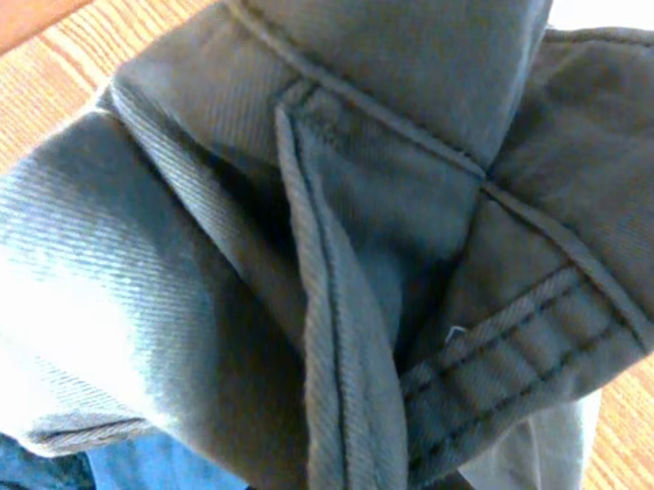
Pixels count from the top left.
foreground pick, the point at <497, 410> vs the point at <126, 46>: The point at <497, 410>
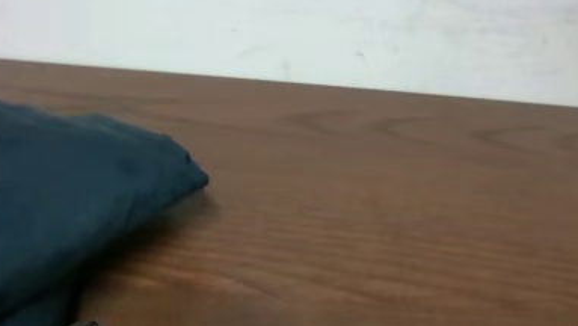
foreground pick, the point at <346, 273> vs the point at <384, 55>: The point at <346, 273>
